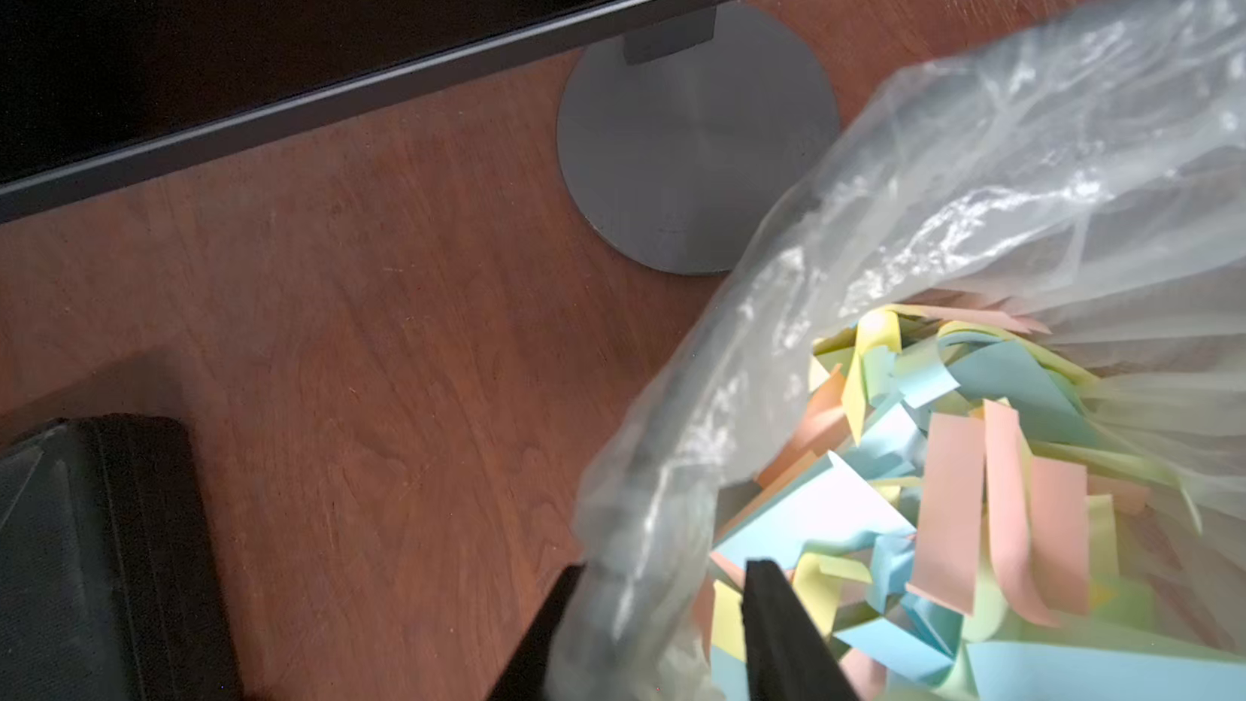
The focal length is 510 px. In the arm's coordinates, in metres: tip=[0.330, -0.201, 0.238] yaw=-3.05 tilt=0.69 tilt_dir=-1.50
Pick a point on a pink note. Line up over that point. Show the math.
Pink note: pixel (950, 517)
Where the gripper would land: (678, 568)
Offset right in the picture ≈ 0.093 m
Offset up in the picture ≈ -0.007 m (measured parallel to the ground, though from here the point appears above the landing spot)
Picture right, in the arm's axes = (cos(yaw), sin(yaw)) = (cos(-3.05), sin(-3.05)) = (-0.996, -0.091)
Picture up, in the arm's axes = (-sin(yaw), cos(yaw)) = (0.091, -0.996)
Move = offset right · picture right + offset up · picture up = 0.093 · (-0.996, -0.091) + (-0.007) · (0.091, -0.996) = (-0.093, -0.001) m
Target = tip + move = (0.330, -0.201) + (-0.093, -0.001) = (0.237, -0.202) m
Length of the move = √((-0.093)² + (-0.001)²) = 0.093 m
Lined up before moving (within 0.02 m)? 0.093 ≥ 0.02, so no
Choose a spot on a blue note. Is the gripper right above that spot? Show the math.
Blue note: pixel (1089, 687)
Where the gripper would land: (678, 568)
Offset right in the picture ≈ 0.131 m
Offset up in the picture ≈ -0.053 m
Picture right, in the arm's axes = (cos(yaw), sin(yaw)) = (cos(-3.05), sin(-3.05)) = (-0.996, -0.091)
Picture up, in the arm's axes = (-sin(yaw), cos(yaw)) = (0.091, -0.996)
Move = offset right · picture right + offset up · picture up = 0.131 · (-0.996, -0.091) + (-0.053) · (0.091, -0.996) = (-0.135, 0.041) m
Target = tip + move = (0.330, -0.201) + (-0.135, 0.041) = (0.195, -0.160) m
Length of the move = √((-0.135)² + 0.041²) = 0.141 m
Lined up (within 0.02 m)? 0.141 ≥ 0.02, so no
